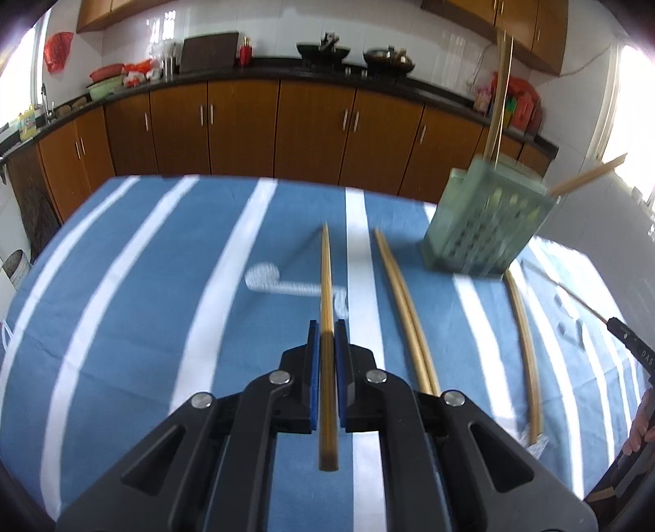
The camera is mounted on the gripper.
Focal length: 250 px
Identify whichever of the spot at pixel <147, 270> and the spot at pixel <432, 379> lies farther from the camera.
A) the spot at pixel <432, 379> B) the spot at pixel <147, 270>
-> B
Find which of the spot at pixel <329, 109> and the spot at pixel <428, 381> lies farther from the camera.
A) the spot at pixel <329, 109> B) the spot at pixel <428, 381>
-> A
Give me the depth of the spot at pixel <362, 211>.
A) 34.3 centimetres B) 58.5 centimetres
-> A
Report the depth value at the spot at pixel <310, 217>.
A) 31.5 centimetres B) 19.5 centimetres
-> A
Let me know the depth of the spot at pixel <521, 178>.
A) 29.8 centimetres B) 49.3 centimetres C) 18.0 centimetres D) 10.9 centimetres
-> C
need distance the spot at pixel <310, 217> to the spot at pixel <147, 270>
A) 20.5 centimetres B) 11.8 centimetres
-> A
